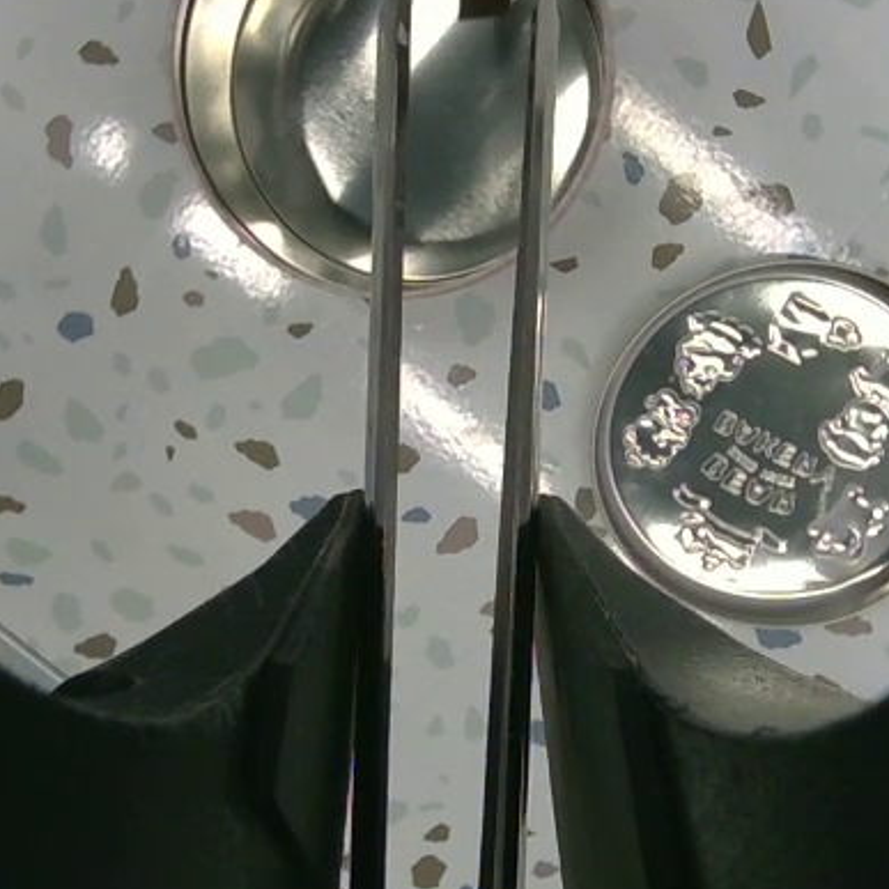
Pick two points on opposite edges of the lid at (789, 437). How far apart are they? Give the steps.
Actual span ≈ 13.8 cm
Edge pixels: (789, 263), (789, 621)
Span in the image = 621 − 263 = 358 px
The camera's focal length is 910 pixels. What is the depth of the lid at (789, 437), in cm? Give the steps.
Depth = focal length × actual span / span in the image = 910 × 13.8 / 358 = 35.1 cm
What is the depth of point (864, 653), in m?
0.354
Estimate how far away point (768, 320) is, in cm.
32.8
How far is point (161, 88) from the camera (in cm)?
33.8
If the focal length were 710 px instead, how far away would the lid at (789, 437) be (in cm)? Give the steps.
Depth = focal length × actual span / span in the image = 710 × 13.8 / 358 = 27.4 cm
